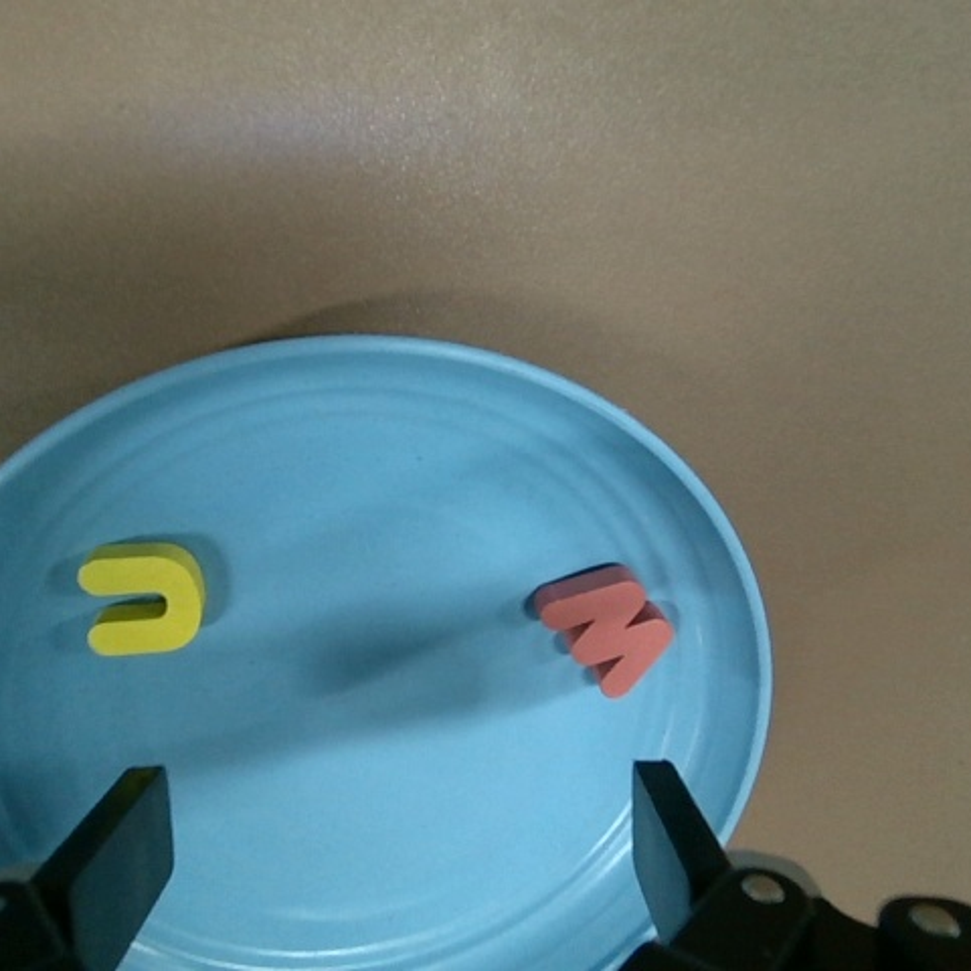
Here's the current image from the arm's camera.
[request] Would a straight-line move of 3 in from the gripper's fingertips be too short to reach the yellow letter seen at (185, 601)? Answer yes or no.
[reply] No.
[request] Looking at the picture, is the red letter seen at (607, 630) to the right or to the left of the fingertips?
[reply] right
